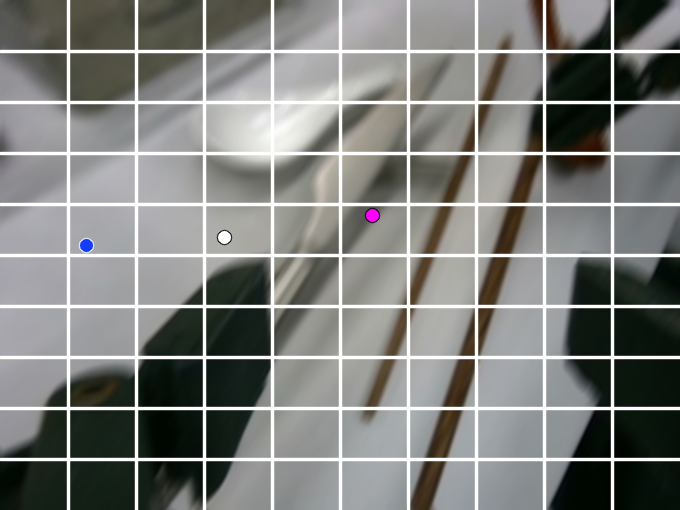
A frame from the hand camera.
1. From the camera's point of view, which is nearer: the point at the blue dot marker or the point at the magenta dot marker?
That's the point at the blue dot marker.
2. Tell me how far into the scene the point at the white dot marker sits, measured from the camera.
I'd estimate 19.9 cm.
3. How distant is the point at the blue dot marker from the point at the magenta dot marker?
I get 11.8 cm.
